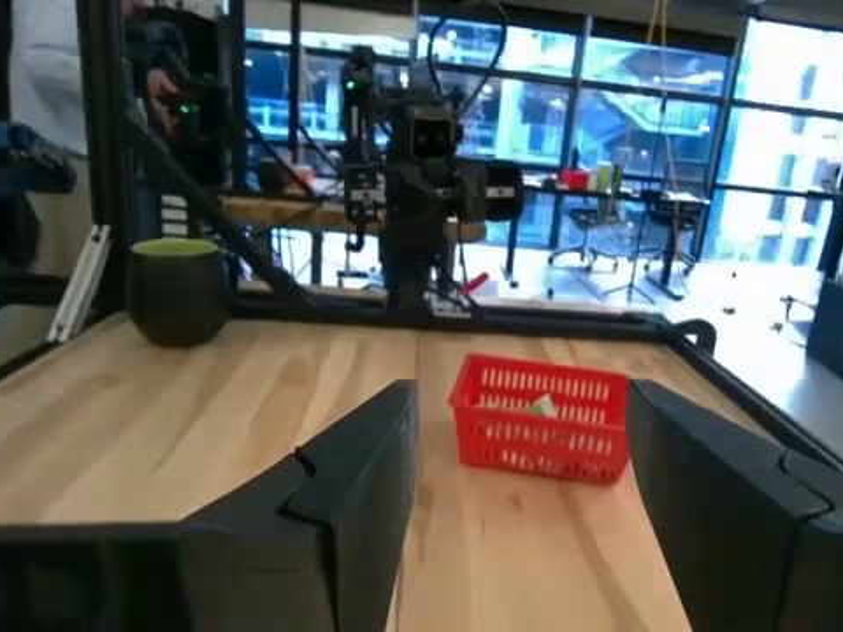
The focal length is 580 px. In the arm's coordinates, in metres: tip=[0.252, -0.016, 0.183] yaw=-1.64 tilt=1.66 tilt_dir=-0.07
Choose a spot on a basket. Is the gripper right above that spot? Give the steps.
Basket: pixel (568, 446)
Spot straight below the gripper: below the image
Offset right in the image ≈ 0.065 m
Offset up in the image ≈ 0.286 m
Image right, in the arm's axes = (cos(yaw), sin(yaw)) = (cos(-1.64), sin(-1.64)) = (-0.069, -0.998)
Image up, in the arm's axes = (-sin(yaw), cos(yaw)) = (0.998, -0.069)
Move = offset right × image right + offset up × image up = 0.065 × (-0.069, -0.998) + 0.286 × (0.998, -0.069) = (0.281, -0.085) m
Goal = tip + move = (0.252, -0.016) + (0.281, -0.085) = (0.533, -0.101) m
Distance to move = √(0.281² + (-0.085)²) = 0.294 m
Lined up (within 0.02 m)? 0.294 ≥ 0.02, so no
